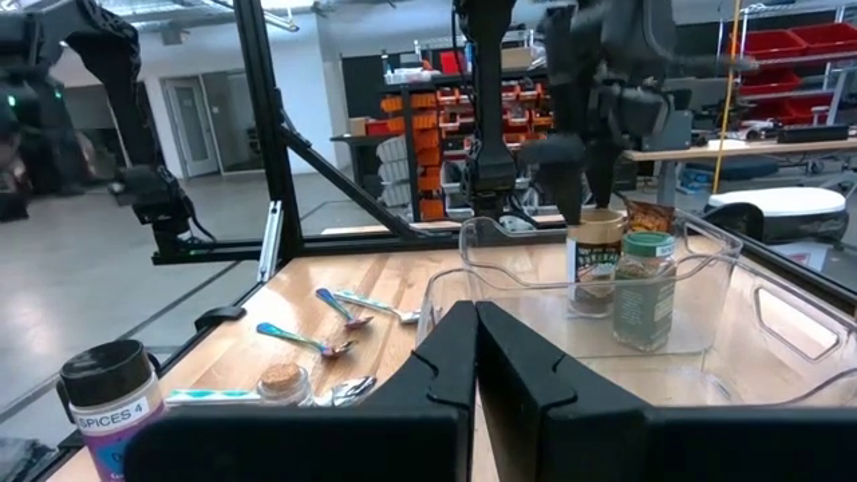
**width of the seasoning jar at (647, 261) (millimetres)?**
51 mm

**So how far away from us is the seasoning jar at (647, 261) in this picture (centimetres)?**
38.8 cm

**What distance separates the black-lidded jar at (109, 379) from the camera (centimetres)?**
26.6 cm

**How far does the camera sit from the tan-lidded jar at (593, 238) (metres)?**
0.456 m

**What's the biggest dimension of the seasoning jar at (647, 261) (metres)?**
0.111 m

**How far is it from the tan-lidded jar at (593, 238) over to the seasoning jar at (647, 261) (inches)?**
3.0 in

